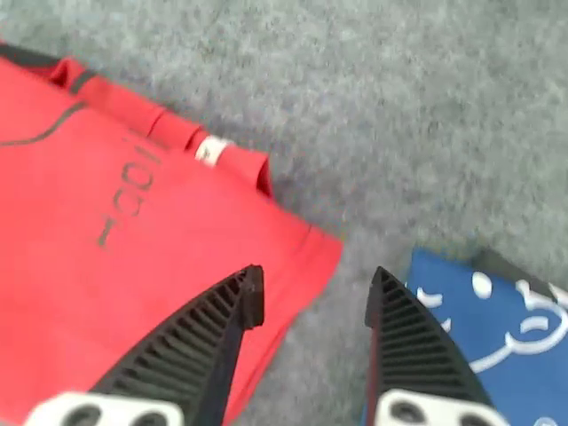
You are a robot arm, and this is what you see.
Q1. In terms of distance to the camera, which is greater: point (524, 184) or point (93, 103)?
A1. point (524, 184)

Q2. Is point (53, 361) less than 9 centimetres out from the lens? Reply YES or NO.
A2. NO

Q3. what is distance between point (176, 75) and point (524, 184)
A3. 18.0 centimetres

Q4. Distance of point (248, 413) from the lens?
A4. 21.3 centimetres

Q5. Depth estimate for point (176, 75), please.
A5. 18.4 centimetres

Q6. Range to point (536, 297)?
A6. 18.3 centimetres

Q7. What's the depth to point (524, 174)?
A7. 20.4 centimetres

